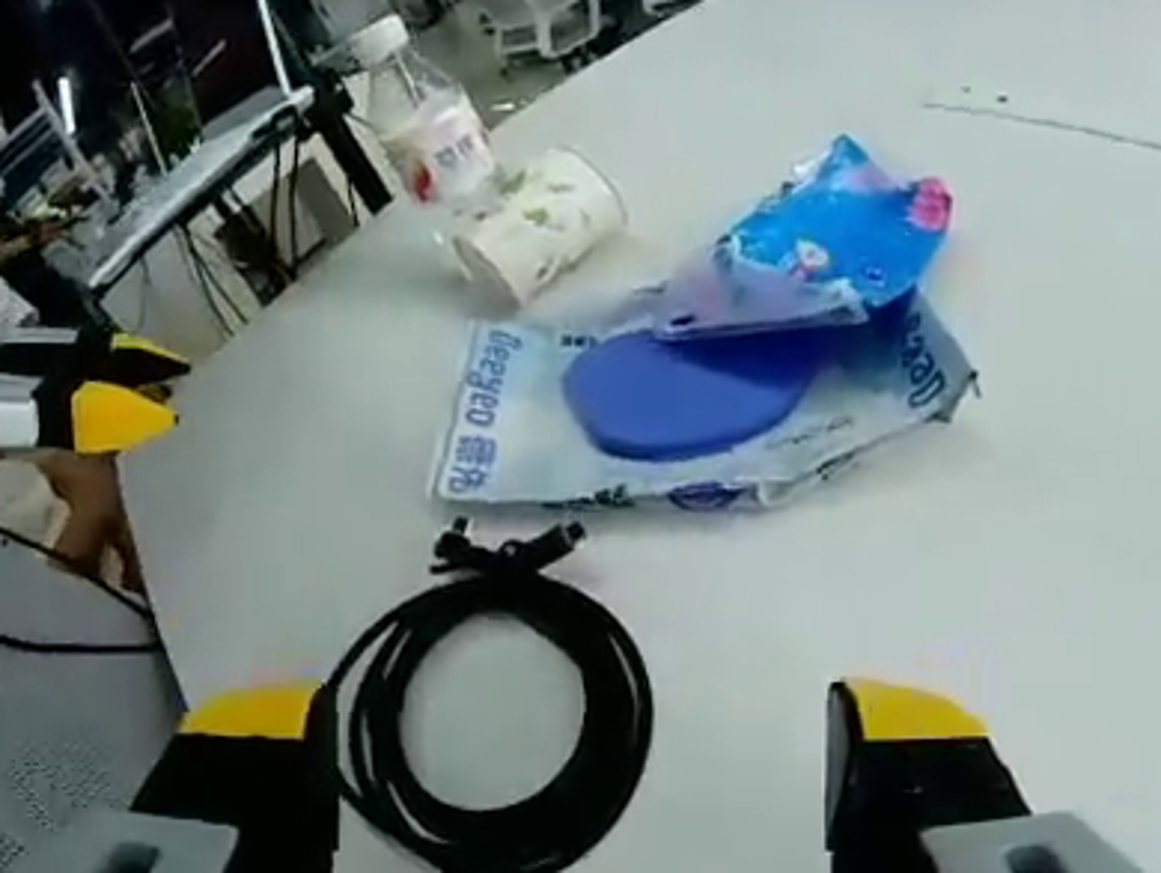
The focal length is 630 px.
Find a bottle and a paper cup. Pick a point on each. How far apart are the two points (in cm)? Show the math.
Bottle: pixel (427, 120), depth ≈ 31.9 cm
Paper cup: pixel (558, 210), depth ≈ 32.3 cm
Difference in the image plane ≈ 9.2 cm
Depth difference = 32.3 - 31.9 = 0.4 cm
Total distance = √(difference in the image plane² + depth difference²) = √(9.2² + 0.4²) = 9.2 cm
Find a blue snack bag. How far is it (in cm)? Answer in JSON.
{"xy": [829, 248], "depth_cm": 24.3}
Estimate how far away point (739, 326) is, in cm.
23.4
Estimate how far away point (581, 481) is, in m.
0.233
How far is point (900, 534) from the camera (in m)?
0.176
